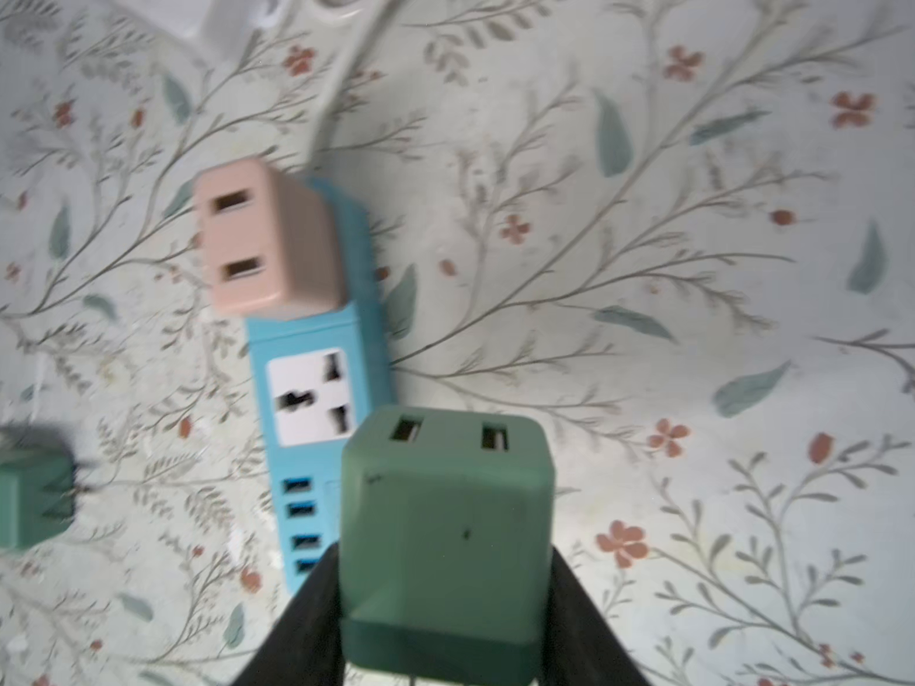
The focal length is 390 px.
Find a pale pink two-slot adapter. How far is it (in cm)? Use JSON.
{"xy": [267, 237], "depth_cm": 11.0}
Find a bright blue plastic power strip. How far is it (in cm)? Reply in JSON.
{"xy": [321, 376], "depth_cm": 15.7}
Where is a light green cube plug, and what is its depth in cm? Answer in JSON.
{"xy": [9, 497], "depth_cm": 19.3}
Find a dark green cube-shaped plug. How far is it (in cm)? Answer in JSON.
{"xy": [443, 515], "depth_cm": 6.8}
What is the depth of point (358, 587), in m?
0.072
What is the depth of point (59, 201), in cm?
21.4
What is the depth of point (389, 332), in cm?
18.2
